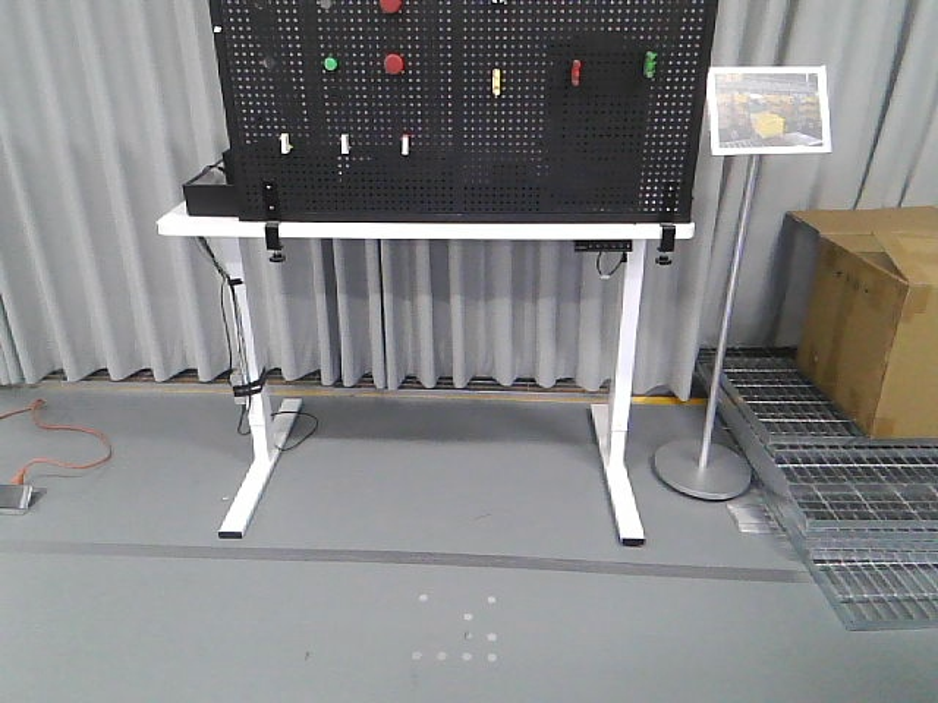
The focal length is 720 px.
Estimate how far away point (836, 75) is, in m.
2.18
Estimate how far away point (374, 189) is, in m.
1.55
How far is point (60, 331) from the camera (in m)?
2.59
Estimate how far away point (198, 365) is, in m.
2.66
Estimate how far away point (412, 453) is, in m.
2.20
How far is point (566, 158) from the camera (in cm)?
151.9
